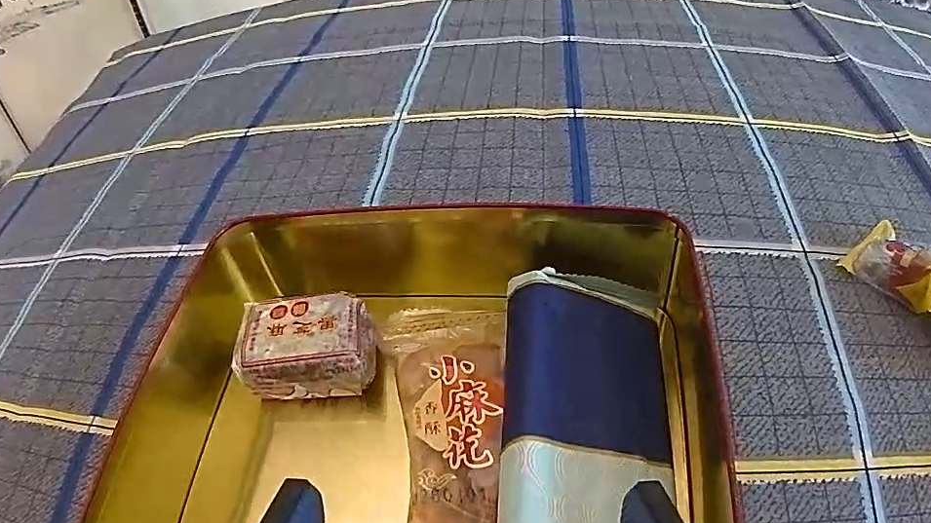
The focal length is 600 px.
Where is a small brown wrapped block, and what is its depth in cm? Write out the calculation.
Pixel: (307, 347)
Edges: (233, 353), (378, 342)
Apparent size = √((378 − 233)² + (353 − 342)²) = 145 px
True size ≈ 5.5 cm
Distance = focal length × true size ÷ apparent size = 600 × 5.5 ÷ 145 = 22.8 cm
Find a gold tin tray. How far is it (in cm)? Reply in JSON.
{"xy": [156, 456], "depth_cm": 18.2}
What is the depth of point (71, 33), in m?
0.721
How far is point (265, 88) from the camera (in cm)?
40.1
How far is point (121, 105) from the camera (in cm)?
44.2
